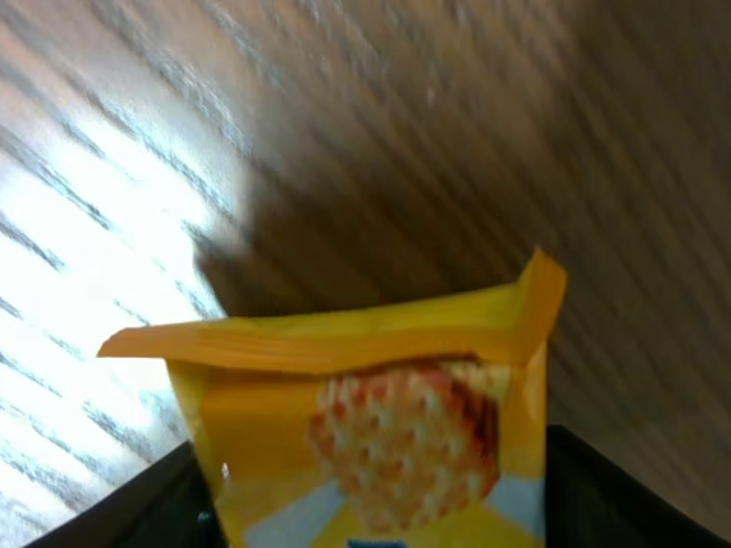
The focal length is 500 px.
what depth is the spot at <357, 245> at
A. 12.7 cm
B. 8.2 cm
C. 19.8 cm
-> B
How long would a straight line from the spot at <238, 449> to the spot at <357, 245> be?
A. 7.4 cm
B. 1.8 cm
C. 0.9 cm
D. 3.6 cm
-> D
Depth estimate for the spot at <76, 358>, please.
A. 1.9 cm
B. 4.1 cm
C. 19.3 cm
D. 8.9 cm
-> D
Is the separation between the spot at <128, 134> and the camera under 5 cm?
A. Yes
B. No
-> B
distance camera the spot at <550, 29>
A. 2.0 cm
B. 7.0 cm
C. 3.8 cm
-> B
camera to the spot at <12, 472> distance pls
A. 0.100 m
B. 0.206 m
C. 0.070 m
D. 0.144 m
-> A
